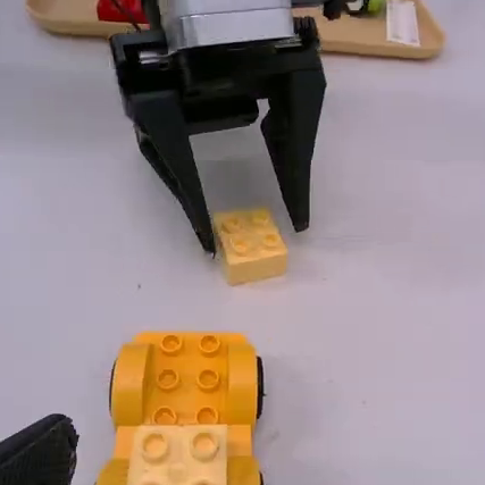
- dist the small white label at (x=403, y=31) to the tray at (x=57, y=14): 31.9 centimetres.
- estimated width of the yellow block at (x=254, y=249): 3.2 centimetres.
